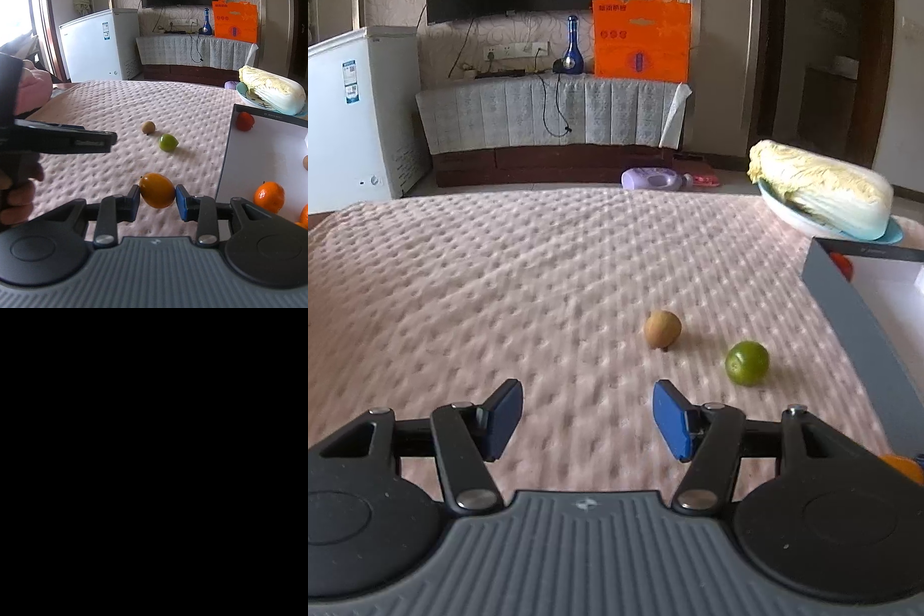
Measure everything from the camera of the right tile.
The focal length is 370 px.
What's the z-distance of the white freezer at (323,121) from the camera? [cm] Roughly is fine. 111 cm.
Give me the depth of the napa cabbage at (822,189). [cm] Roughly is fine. 37 cm.
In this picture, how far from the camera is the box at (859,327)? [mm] 226 mm.
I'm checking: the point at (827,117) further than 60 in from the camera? Yes.
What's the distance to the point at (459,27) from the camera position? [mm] 1438 mm.
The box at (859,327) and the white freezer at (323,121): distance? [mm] 1883 mm.
